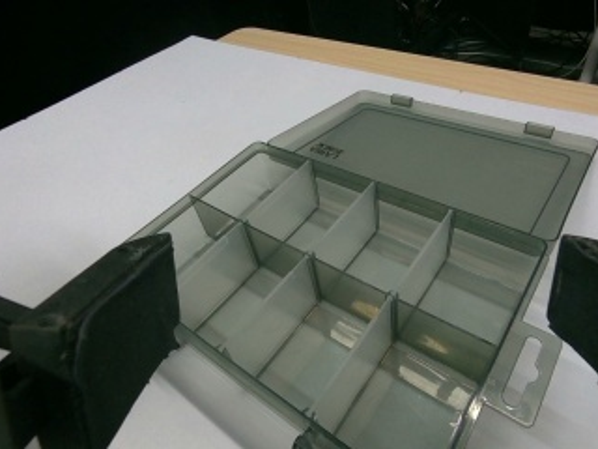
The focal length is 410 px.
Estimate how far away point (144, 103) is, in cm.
44.1
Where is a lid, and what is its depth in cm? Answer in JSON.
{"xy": [499, 167], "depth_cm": 29.3}
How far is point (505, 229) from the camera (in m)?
0.20
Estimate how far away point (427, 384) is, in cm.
19.1
